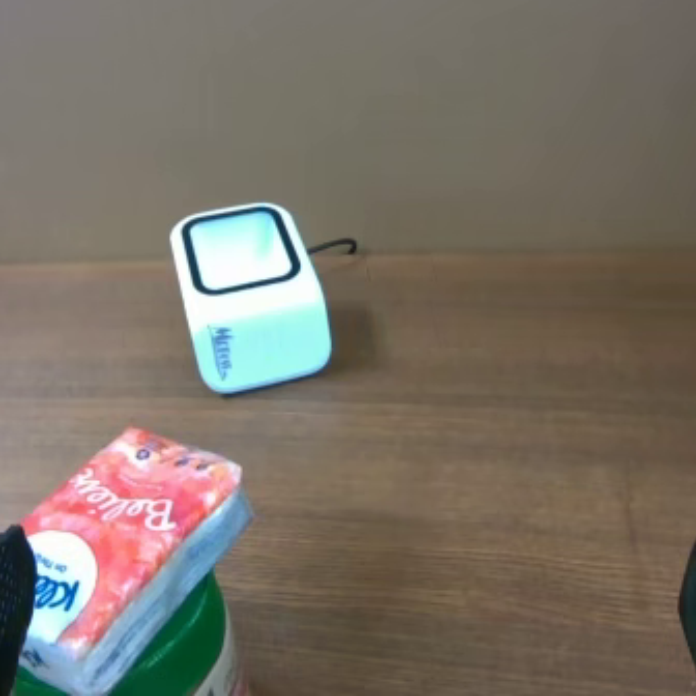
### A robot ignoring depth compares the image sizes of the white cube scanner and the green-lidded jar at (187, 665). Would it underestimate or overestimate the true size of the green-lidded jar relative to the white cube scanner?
Overestimate.

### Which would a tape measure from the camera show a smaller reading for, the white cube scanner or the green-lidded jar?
The green-lidded jar.

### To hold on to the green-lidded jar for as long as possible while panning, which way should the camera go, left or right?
Left.

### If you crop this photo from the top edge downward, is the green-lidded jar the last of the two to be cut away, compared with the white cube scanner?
Yes.

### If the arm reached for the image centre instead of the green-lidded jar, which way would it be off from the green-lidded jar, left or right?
Right.

